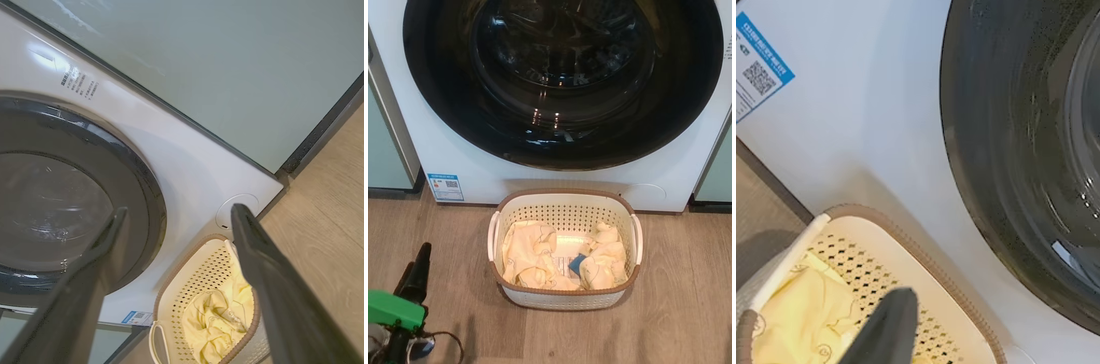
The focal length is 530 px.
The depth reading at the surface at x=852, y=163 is 56.4 cm.
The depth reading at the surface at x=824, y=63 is 50.9 cm.
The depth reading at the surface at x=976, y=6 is 38.8 cm.
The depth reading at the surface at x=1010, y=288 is 57.4 cm.
